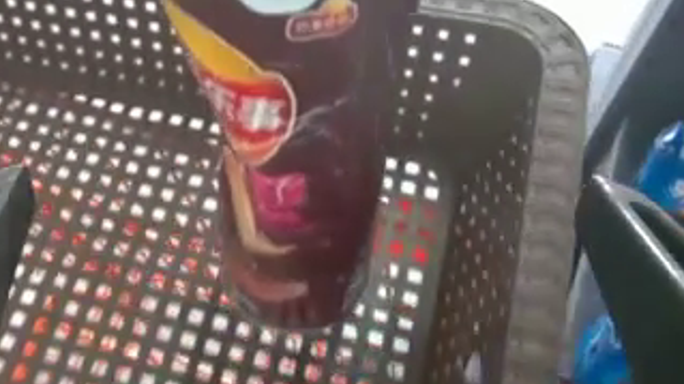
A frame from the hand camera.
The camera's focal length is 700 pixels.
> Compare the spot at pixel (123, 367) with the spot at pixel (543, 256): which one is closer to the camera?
spot at pixel (543, 256)
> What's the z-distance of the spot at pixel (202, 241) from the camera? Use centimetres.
31.2
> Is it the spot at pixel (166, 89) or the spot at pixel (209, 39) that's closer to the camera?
spot at pixel (209, 39)
